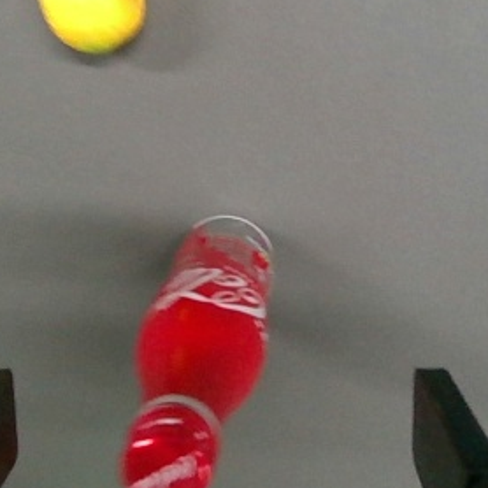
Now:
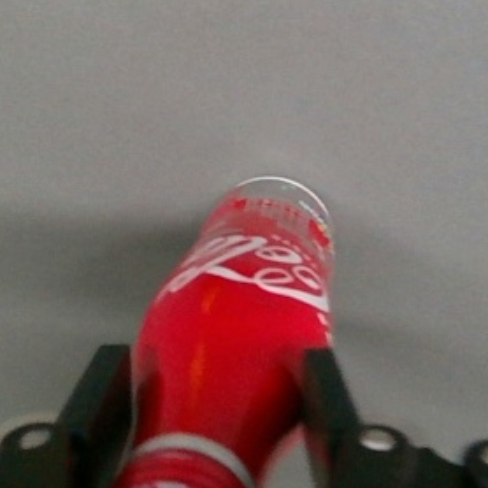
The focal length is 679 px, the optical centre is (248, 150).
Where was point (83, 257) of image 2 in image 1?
[82, 277]
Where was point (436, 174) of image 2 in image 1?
[348, 213]
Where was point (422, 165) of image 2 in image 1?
[337, 207]
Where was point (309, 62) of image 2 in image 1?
[251, 131]
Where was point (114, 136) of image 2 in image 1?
[106, 186]
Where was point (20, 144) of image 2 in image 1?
[33, 192]
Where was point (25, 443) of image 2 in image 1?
on the gripper
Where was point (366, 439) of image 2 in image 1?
on the gripper
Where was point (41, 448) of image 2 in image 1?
on the gripper
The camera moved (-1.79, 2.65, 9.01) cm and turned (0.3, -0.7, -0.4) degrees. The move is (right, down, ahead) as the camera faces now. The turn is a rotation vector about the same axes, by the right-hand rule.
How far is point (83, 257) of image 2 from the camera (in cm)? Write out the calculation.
Match in image 1: (82, 277)
Lens distortion: small
With the camera's turn undone = (82, 277) rotated by (-0.3, 0.7, 0.4) degrees = (90, 279)
Parallax in y = 279 - 257 = 22 px
Pixels from centre = 279 - 150 = 129 px
Depth = (focal length * move down - pixels from centre * move ahead) / parallax = (679 * 2.65 - 129 * 9.01) / 22 = (1799.35 - 1162.29) / 22 = 637.06 / 22 = 29.0 cm
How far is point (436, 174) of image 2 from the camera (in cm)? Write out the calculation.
Match in image 1: (348, 213)
Lens distortion: small
With the camera's turn undone = (348, 213) rotated by (-0.3, 0.7, 0.4) degrees = (356, 217)
Parallax in x = 356 - 436 = -80 px
Pixels from centre = 356 - 248 = 108 px
Depth = (focal length * move right - pixels from centre * move ahead) / parallax = (679 * (-1.79) - 108 * 9.01) / (-80) = (-1215.41 - 973.08) / (-80) = -2188.49 / (-80) = 27.4 cm
